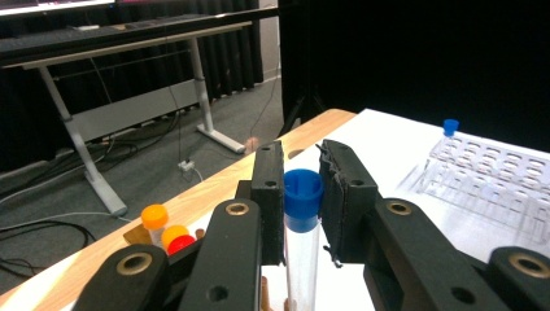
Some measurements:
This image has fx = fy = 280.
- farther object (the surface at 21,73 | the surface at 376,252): surface at 21,73
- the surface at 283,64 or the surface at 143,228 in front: surface at 143,228
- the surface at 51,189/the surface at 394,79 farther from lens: surface at 51,189
